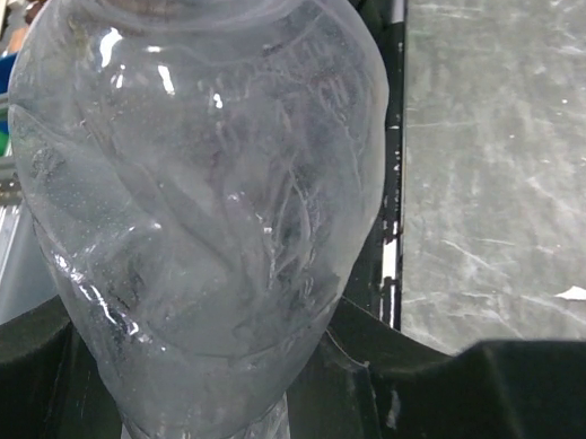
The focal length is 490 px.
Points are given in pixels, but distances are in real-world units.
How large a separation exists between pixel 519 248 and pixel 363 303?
0.121m

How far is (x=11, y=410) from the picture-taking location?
0.058 m

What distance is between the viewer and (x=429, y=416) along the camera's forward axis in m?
0.048

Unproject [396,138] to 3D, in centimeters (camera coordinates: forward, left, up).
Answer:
(44.7, -9.0, 7.3)

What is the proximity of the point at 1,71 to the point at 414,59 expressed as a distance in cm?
152.4

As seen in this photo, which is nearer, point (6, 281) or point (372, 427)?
point (372, 427)

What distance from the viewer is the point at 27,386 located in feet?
0.203

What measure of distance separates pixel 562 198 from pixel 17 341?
15.23 inches

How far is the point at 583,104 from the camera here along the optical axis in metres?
0.394

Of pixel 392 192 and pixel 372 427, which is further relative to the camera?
pixel 392 192

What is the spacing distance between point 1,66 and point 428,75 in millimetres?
1541

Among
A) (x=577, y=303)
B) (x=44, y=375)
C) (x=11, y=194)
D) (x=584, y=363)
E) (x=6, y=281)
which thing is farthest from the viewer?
(x=11, y=194)

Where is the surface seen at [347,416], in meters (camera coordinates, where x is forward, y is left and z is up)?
(0.064, -0.007, -0.025)

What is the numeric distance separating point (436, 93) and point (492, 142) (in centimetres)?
6.9

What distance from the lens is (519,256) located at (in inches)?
14.84

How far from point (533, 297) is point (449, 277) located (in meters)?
0.055

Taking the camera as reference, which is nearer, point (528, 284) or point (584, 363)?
point (584, 363)

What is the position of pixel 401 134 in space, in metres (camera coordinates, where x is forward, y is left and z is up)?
(0.446, -0.094, 0.075)

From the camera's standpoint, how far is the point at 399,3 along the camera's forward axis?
0.492 meters

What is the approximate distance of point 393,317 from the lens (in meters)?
0.397

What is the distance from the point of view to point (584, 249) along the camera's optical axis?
0.362 meters

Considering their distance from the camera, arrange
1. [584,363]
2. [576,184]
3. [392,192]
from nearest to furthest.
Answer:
[584,363]
[576,184]
[392,192]

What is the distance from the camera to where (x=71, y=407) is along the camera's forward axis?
0.081m
